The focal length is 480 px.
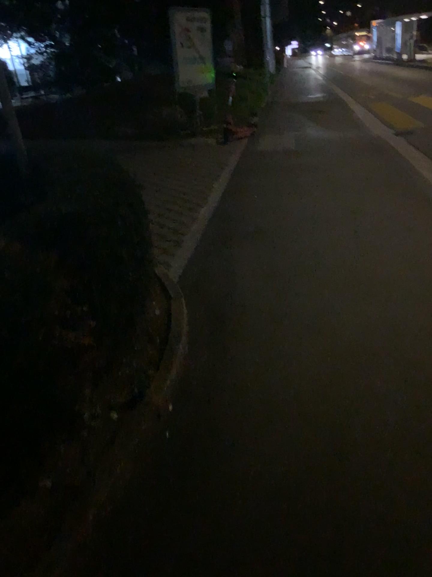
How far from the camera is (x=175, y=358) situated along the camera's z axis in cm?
251

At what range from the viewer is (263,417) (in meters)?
2.11

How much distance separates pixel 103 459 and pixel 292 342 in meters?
1.24

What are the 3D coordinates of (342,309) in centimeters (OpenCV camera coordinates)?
(79, 16, 297)

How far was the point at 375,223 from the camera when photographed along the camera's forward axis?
4352 millimetres

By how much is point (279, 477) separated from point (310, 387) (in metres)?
0.57

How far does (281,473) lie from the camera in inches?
71.5

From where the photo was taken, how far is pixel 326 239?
408 cm

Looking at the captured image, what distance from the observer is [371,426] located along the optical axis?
2.01 m

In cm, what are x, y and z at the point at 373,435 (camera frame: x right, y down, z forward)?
(65, 62, 196)

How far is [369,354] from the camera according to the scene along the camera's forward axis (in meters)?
2.50

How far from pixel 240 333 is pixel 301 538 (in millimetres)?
1324

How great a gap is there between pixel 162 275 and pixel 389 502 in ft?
7.49

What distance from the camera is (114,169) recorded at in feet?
8.89

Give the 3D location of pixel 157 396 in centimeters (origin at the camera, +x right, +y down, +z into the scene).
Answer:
(-26, 51, 215)

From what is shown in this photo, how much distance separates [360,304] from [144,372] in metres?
1.45

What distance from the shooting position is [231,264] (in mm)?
3721
